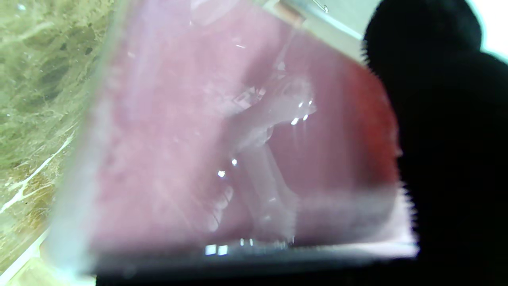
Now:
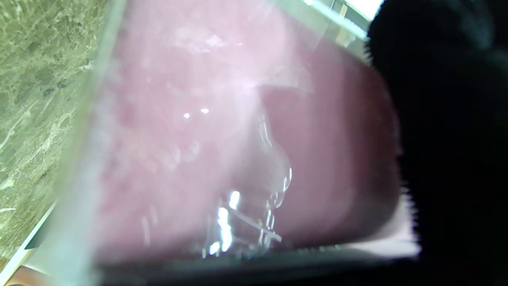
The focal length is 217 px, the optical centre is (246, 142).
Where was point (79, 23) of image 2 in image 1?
out of view
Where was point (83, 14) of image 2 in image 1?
out of view
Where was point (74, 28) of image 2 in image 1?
out of view
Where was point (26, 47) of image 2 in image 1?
out of view
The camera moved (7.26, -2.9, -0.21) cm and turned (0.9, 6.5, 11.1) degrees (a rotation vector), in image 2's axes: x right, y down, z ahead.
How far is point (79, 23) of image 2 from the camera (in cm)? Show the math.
Match in image 1: out of view, so can't triangulate
Estimated depth: about 21.1 cm
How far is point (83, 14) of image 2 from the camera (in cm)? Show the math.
Match in image 1: out of view, so can't triangulate
Estimated depth: about 20.9 cm
